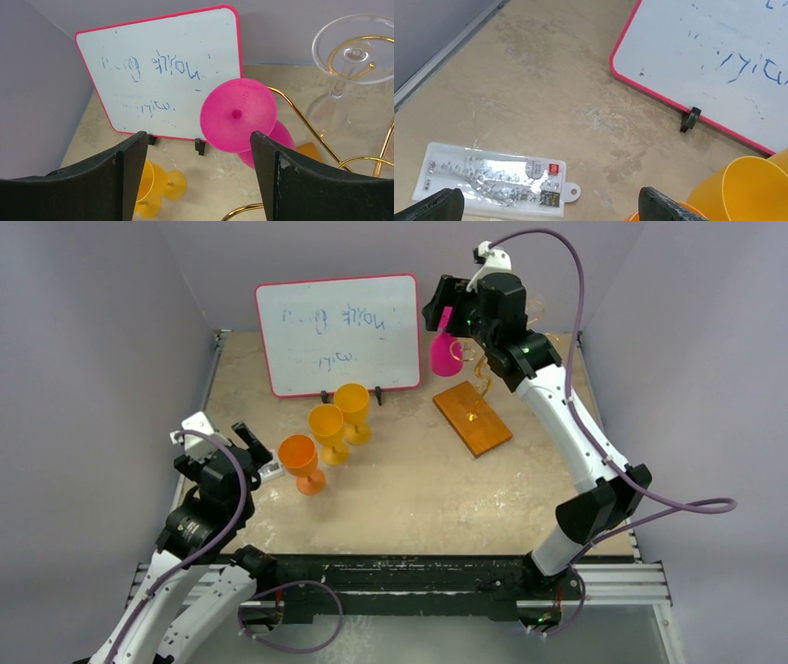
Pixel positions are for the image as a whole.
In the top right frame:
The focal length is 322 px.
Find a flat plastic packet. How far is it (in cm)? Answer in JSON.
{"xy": [491, 183], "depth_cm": 38.9}
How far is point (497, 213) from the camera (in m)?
0.377
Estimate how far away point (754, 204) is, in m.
0.314
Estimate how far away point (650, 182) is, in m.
0.440
